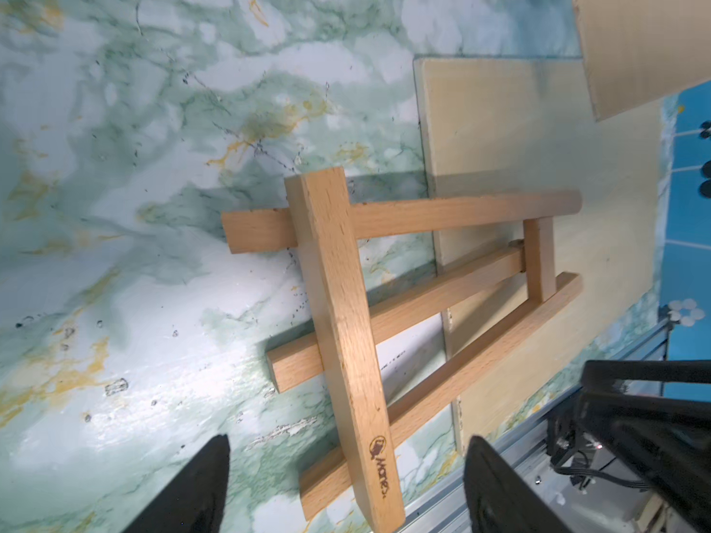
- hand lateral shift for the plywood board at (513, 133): right: 0.150 m
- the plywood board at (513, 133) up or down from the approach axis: up
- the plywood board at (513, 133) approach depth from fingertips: 0.240 m
